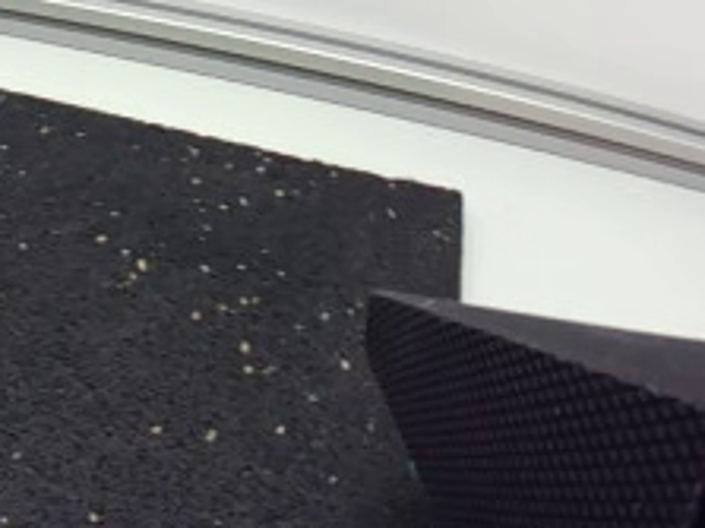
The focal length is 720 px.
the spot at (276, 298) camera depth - 37.2 centimetres
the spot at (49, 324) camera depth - 32.8 centimetres
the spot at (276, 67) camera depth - 50.6 centimetres
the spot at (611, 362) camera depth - 6.6 centimetres
